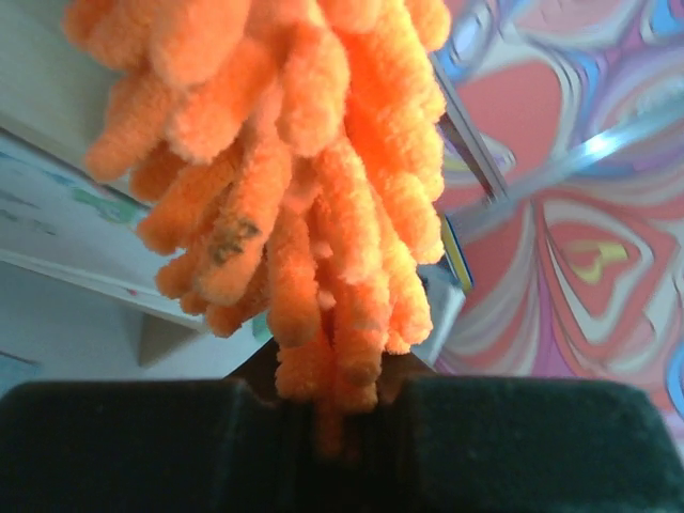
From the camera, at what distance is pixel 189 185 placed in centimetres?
8.1

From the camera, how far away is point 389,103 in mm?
72

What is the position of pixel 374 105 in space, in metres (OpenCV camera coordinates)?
(0.006, -0.026, 0.073)

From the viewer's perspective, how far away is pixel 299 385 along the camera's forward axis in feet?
0.247

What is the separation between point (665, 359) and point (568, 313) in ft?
0.522

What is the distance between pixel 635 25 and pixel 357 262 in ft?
2.915

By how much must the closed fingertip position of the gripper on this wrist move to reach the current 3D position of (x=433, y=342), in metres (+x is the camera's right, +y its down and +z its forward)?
(0.173, 0.144, 0.638)

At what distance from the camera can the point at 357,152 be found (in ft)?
0.251

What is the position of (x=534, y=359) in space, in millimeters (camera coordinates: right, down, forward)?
(356, 191, 772)

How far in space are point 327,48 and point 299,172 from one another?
21 millimetres

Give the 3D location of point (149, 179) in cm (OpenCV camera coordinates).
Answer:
(-4.1, -1.7, 8.9)

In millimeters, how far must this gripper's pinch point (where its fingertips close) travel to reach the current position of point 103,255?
301

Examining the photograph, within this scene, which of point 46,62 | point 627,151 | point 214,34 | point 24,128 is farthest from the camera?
point 627,151

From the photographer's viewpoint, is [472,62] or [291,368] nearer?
[291,368]

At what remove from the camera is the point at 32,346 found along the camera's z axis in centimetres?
41.4

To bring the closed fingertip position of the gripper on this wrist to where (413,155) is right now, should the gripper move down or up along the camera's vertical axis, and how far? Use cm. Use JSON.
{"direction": "up", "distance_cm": 3.6}

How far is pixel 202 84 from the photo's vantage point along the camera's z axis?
0.063 m

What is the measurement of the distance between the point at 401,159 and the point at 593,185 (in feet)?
3.017

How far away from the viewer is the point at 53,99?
0.258 meters

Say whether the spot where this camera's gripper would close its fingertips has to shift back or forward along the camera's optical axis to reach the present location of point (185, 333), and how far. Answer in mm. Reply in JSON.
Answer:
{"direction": "forward", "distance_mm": 323}

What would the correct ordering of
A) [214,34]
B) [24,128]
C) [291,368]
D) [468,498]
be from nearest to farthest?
1. [468,498]
2. [214,34]
3. [291,368]
4. [24,128]

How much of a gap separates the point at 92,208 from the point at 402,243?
38.3cm

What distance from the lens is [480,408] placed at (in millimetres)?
33

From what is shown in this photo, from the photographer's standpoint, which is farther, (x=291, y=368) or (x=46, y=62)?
(x=46, y=62)

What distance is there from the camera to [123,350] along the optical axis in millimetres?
493

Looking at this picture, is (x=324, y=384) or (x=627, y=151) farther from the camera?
(x=627, y=151)

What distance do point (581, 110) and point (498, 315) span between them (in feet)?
1.436
